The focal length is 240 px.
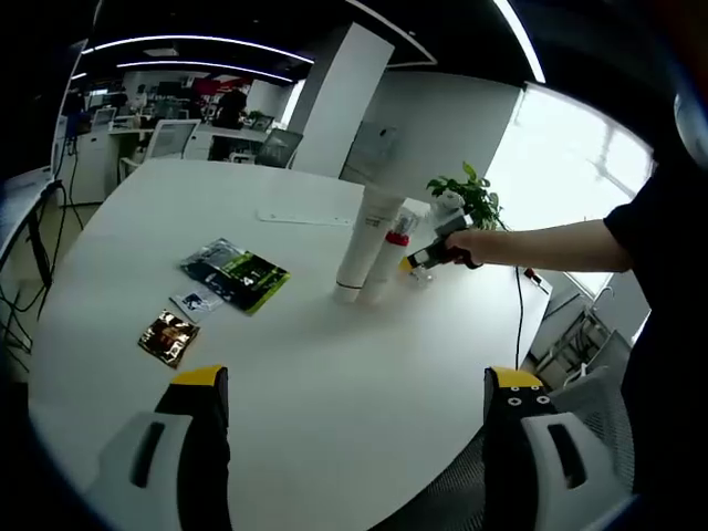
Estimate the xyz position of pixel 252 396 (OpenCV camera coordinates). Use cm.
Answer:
(-10.6, 13.1, 19.1)

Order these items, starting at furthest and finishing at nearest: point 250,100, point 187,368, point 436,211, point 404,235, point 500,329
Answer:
point 250,100 → point 500,329 → point 436,211 → point 404,235 → point 187,368

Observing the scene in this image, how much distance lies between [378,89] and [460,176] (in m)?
2.377

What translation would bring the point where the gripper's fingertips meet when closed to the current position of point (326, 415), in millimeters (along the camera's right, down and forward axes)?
(-30, 104, 81)

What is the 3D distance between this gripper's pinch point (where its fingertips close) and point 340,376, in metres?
0.154

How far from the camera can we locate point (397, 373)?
28.7 centimetres

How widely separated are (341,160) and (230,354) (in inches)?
125.34

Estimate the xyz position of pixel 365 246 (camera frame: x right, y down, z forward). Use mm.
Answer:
(10, -27, 324)

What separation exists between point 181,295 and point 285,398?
193 millimetres

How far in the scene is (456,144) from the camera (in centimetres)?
241.5

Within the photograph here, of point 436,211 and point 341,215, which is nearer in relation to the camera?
point 436,211

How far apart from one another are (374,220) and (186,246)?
1.062 feet

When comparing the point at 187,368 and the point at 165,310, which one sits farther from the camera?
the point at 165,310

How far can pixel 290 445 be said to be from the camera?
0.163 meters

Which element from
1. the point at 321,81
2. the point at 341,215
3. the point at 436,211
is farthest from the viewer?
the point at 321,81

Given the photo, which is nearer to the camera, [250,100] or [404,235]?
[404,235]

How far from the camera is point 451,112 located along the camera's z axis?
238.0 cm

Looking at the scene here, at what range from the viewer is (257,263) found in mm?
365

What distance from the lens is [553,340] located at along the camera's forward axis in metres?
1.607

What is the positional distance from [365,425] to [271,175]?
92.5 centimetres

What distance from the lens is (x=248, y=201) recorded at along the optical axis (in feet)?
1.853

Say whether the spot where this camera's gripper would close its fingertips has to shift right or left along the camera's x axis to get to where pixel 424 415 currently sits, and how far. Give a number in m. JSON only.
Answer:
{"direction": "right", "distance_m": 0.084}

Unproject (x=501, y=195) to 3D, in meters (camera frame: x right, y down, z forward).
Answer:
(1.578, -0.779, 2.145)

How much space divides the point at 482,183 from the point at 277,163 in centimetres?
170.8

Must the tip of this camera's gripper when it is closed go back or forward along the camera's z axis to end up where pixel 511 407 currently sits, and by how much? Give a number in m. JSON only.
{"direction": "back", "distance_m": 0.061}

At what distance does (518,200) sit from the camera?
1.998m

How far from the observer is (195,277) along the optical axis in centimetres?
28.2
